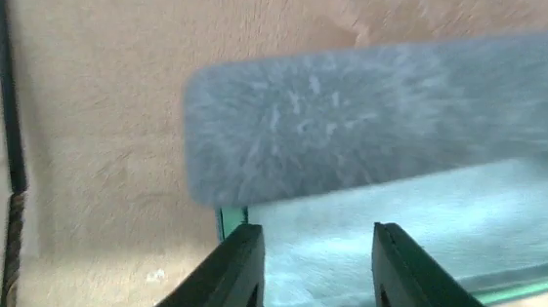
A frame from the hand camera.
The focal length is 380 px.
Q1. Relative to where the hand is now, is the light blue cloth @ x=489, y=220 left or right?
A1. right

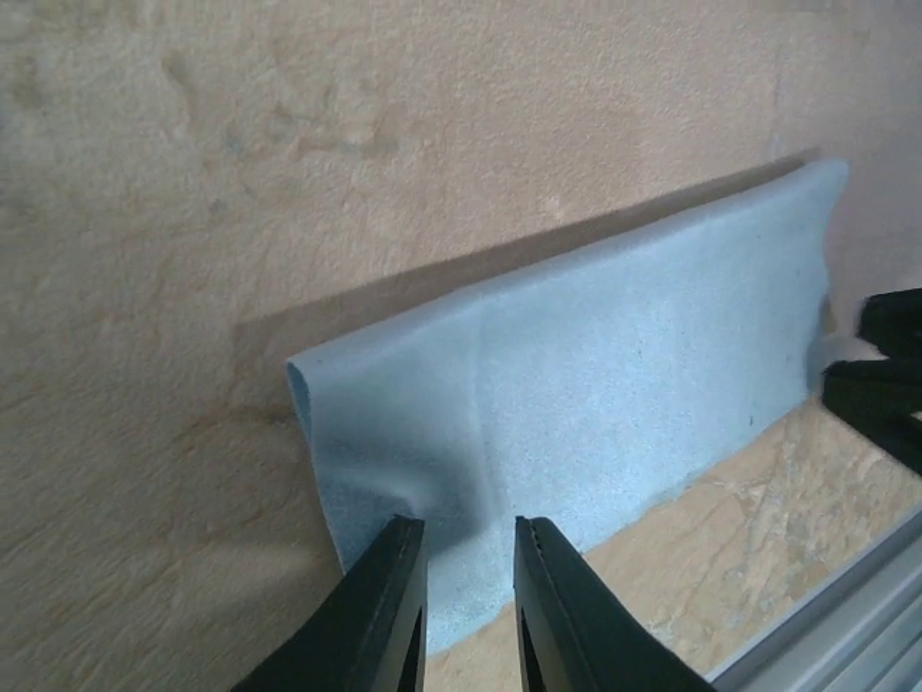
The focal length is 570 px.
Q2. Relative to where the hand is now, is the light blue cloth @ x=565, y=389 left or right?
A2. right

